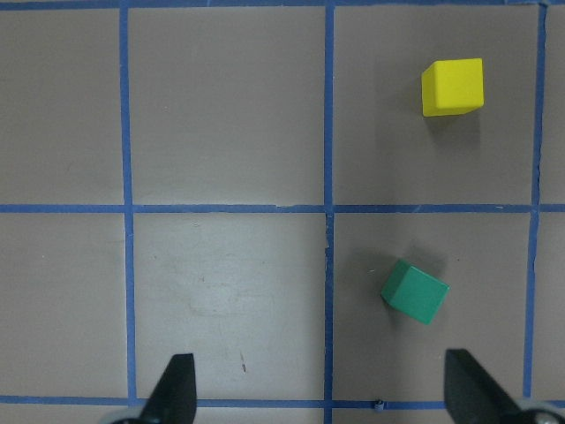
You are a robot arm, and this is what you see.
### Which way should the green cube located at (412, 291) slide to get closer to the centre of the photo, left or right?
Left.

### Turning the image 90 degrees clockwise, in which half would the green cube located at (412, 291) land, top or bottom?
Bottom.

